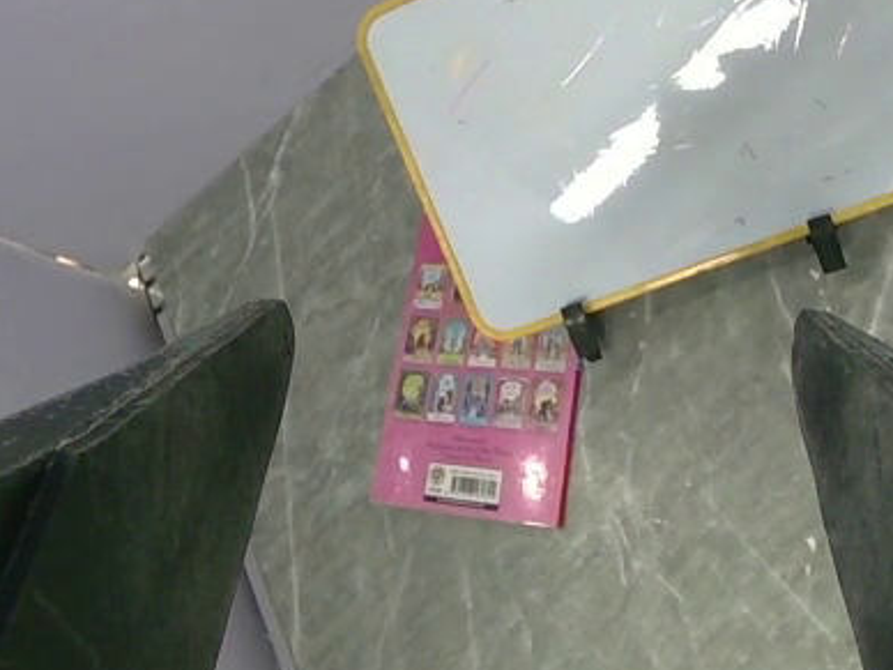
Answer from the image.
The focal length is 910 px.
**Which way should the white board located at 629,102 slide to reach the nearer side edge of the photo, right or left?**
Right.

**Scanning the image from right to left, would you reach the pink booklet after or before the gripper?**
After.

